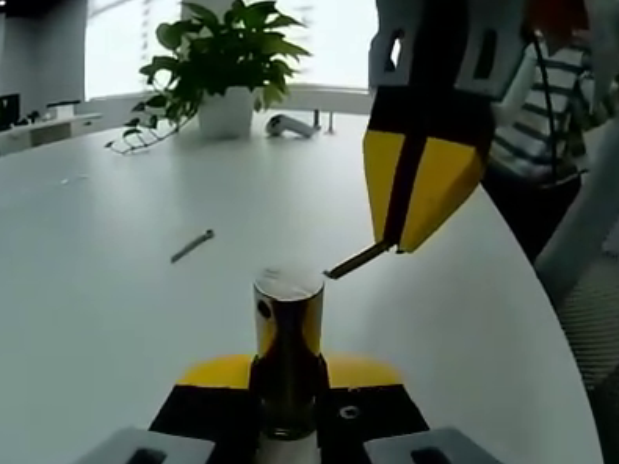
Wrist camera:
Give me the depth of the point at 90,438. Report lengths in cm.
8.7 cm.
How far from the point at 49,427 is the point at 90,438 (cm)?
2.0 cm.
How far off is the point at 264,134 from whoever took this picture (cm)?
86.7 cm.
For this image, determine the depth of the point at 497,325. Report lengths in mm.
166 mm.
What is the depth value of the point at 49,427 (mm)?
84 mm.
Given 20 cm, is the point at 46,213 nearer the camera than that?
No.
